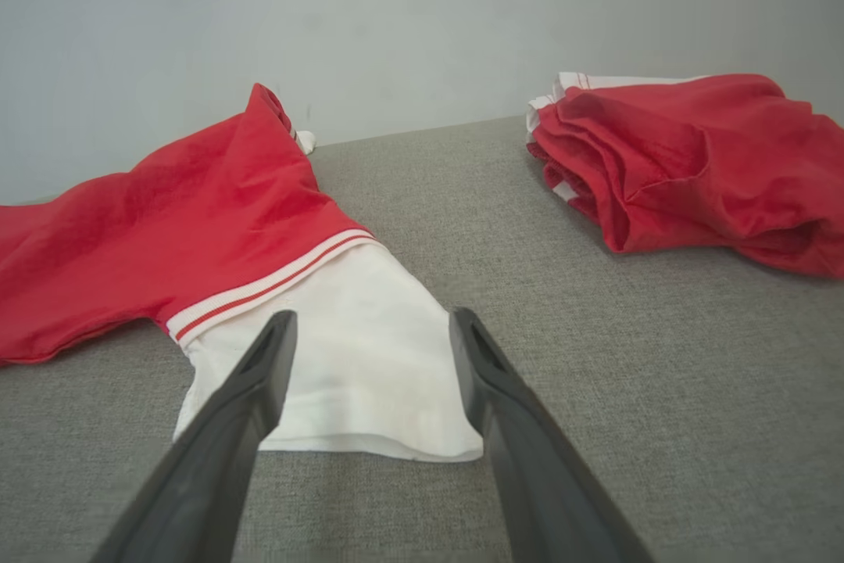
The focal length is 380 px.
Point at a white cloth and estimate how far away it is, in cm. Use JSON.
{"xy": [373, 401], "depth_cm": 14.7}
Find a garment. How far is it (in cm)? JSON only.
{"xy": [696, 161], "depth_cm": 16.1}
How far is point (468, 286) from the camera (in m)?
0.192
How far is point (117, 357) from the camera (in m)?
0.186
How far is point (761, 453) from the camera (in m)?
0.125
